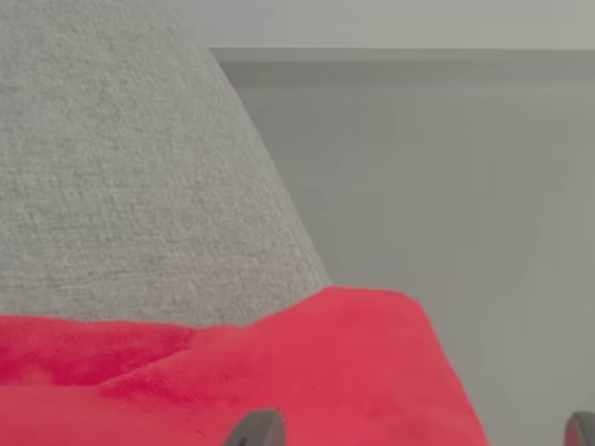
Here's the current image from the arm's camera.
- How far apart are point 100,220 and point 204,134 in real space, point to point? A rough figure will do. Reply in plain English.
- In the real scene, point 100,220 and point 204,134 are separated by 0.07 meters, point to point.
- Point 75,3: less than 0.6 meters from camera? (Y/N)
- Y.
- Find the depth of point 100,220. A rough figure will do. Reply in plain English.
- Looking through the camera, point 100,220 is about 0.25 meters away.
